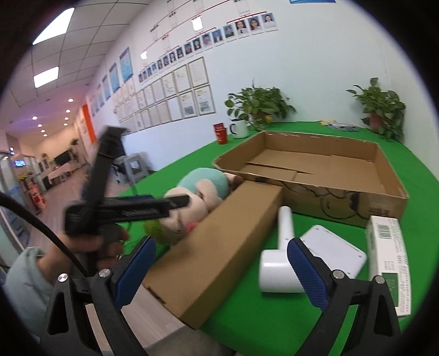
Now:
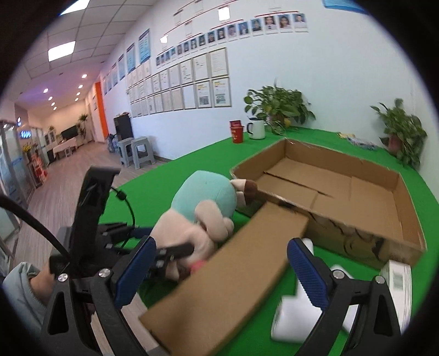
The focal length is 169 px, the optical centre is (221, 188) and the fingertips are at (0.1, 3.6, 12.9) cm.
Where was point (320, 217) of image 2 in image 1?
[292, 184]
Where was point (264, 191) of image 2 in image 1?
[239, 172]
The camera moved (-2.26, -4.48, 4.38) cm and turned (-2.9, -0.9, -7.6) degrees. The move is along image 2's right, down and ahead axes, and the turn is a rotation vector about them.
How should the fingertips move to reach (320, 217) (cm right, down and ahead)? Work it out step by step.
Match in image 1: (292, 184)
Lens distortion: too large to triangulate
Estimated depth: about 21.0 cm
Right of the camera: about 14.2 cm
Down from the camera: about 4.2 cm
From the fingertips = (right, down, depth) - fingertips = (14.2, 4.2, 21.0) - (0.1, 3.6, 12.9) = (14.1, 0.6, 8.1) cm
Between the fingers? no
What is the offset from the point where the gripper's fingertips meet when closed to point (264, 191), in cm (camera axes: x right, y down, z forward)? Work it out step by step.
Match in image 1: (239, 172)
Lens distortion: small
Corrected for the turn = (239, 172) rotated by (2.9, 0.9, 7.6) degrees = (244, 166)
Disparity in y = 166 - 191 = -25 px
Pixels from centre = 166 - 188 = -22 px
Depth = (focal length * move down - pixels from centre * move ahead) / disparity = (169 * (-4.48) - (-22) * 4.38) / (-25) = (-757.12 - (-96.36)) / (-25) = -660.76 / (-25) = 26.4 cm
Right of the camera: about 6.9 cm
Down from the camera: about 0.5 cm
From the fingertips = (right, down, depth) - fingertips = (6.9, 0.5, 26.4) - (0.1, 3.6, 12.9) = (6.8, -3.1, 13.5) cm
Between the fingers? no
